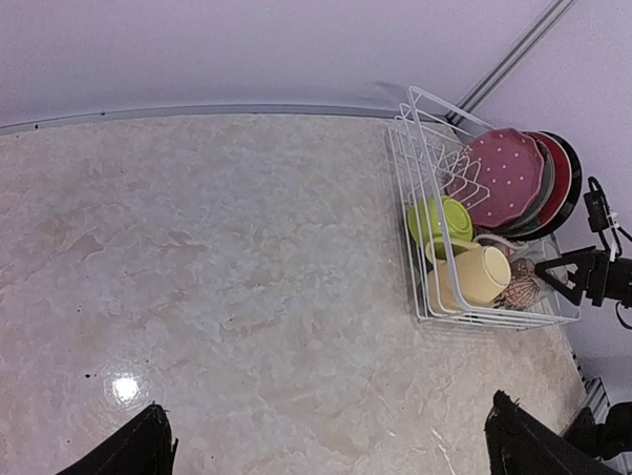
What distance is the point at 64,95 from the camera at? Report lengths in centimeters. Estimated at 40.9 cm.
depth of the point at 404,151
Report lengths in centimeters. I'd say 68.2 cm.
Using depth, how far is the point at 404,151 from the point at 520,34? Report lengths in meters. Best guess: 0.404 m.
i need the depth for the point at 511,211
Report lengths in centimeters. Roughly 55.2 cm from the viewpoint.
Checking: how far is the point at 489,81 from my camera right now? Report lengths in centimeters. It's about 76.9 cm away.
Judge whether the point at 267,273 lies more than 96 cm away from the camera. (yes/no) no
